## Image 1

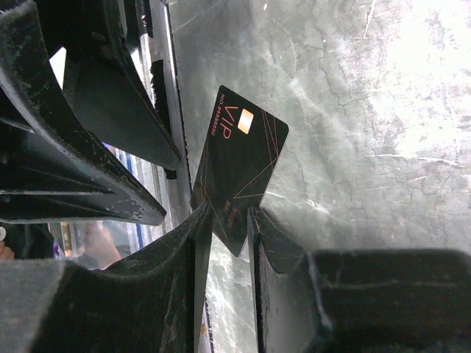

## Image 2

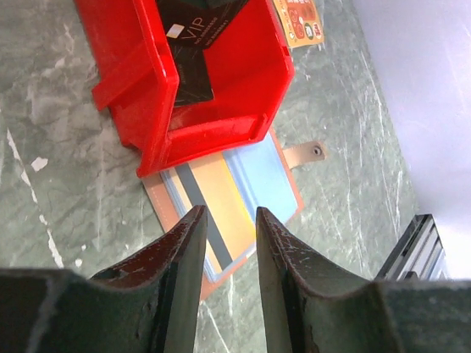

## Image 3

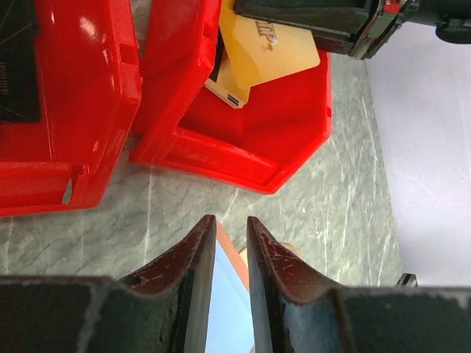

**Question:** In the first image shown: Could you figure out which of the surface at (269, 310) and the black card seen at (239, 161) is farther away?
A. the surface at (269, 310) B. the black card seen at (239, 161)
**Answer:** B.

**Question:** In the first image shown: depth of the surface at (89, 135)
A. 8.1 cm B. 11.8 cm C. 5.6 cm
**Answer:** B.

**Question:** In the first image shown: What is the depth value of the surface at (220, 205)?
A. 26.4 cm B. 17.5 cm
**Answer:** B.

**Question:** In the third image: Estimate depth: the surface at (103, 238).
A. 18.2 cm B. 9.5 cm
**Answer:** A.

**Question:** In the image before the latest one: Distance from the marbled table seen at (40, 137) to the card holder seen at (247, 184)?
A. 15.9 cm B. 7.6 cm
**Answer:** A.

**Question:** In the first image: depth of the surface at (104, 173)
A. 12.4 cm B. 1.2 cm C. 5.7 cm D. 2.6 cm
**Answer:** A.

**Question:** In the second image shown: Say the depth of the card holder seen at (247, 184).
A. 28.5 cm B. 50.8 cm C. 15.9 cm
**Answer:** A.

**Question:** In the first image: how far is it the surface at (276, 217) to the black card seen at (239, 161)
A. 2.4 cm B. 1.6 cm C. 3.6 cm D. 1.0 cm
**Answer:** C.

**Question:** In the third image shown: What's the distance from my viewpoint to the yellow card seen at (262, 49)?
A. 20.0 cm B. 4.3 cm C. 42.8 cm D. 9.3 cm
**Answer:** A.

